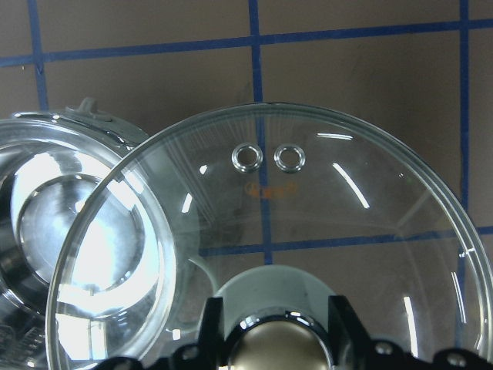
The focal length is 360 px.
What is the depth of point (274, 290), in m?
0.152
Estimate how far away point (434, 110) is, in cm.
40.9
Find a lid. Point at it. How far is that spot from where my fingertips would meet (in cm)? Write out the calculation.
Where the fingertips would meet: pixel (275, 316), depth ≈ 16.0 cm
Lid: pixel (278, 161), depth ≈ 23.0 cm
Forward = object depth − fingertip depth = 23.0 − 16.0 = 7.0 cm
Right of the fingertips ≈ 0.7 cm
Down from the fingertips ≈ -7.4 cm
Total distance = √(forward² + right² + down²) = √(7.0² + 0.7² + (-7.4)²) = 10.2 cm
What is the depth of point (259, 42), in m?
0.396
